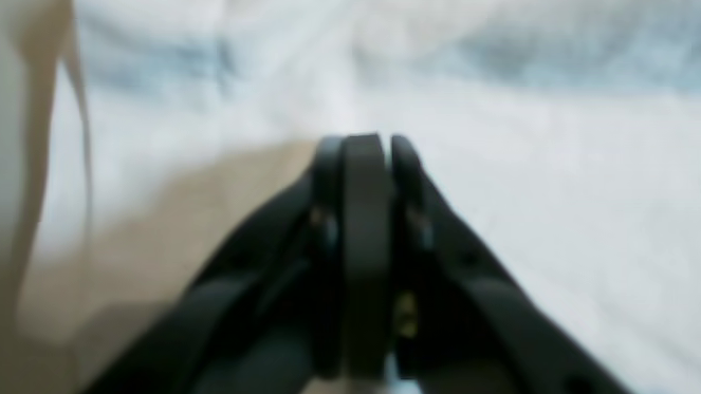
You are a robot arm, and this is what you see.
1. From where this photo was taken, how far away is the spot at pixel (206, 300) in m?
About 0.078m from the camera.
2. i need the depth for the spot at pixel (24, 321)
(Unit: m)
0.151m or so.
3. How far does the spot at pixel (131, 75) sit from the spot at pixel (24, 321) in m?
~0.070m
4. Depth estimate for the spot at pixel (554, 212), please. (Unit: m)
Estimated at 0.135m.
